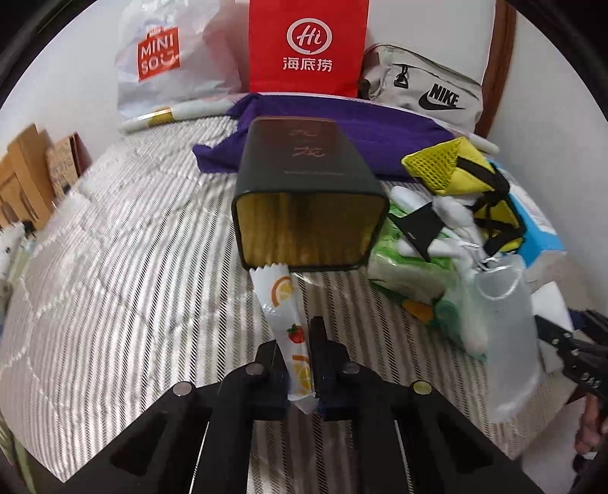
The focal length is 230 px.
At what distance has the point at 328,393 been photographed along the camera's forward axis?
7.1 centimetres

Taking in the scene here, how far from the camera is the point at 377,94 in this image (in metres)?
0.393

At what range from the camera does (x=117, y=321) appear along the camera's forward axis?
120 millimetres

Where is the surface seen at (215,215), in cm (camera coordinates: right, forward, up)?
(-7.1, 18.4, 4.1)

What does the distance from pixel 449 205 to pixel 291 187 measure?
0.104 metres

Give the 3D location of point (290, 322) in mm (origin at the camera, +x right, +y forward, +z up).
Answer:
(-4, 99, -25)

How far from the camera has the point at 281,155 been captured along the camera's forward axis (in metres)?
0.128

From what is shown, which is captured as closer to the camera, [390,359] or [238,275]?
[390,359]

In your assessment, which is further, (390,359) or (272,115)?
(272,115)

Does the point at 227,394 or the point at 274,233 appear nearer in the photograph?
the point at 227,394

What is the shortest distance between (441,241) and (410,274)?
0.031 metres

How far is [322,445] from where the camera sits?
93 millimetres

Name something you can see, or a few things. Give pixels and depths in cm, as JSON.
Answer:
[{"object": "tin", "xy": [308, 201], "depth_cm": 10.9}]

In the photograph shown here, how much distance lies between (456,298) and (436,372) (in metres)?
0.048

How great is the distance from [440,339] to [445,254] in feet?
0.189

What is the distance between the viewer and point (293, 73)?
34.6 centimetres

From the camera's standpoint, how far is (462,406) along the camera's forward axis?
4.04 inches

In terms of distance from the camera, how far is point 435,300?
132mm
